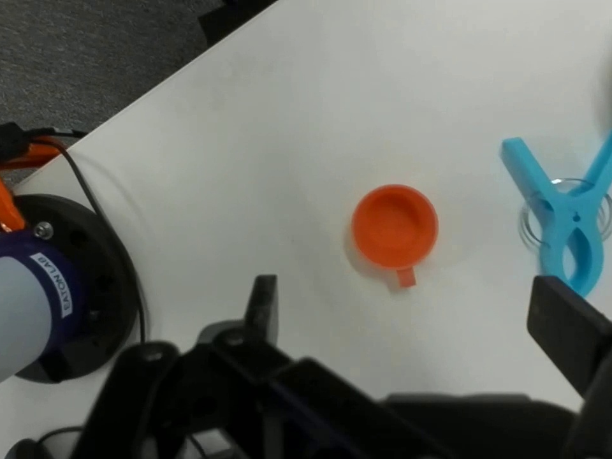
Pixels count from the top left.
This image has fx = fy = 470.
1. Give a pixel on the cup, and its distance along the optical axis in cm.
<395, 227>, 34.3 cm
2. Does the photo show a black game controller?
no
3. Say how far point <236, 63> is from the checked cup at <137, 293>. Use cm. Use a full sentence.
No checked cup in view, so I can't say.
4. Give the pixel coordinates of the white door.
No white door in view, so I can't say.
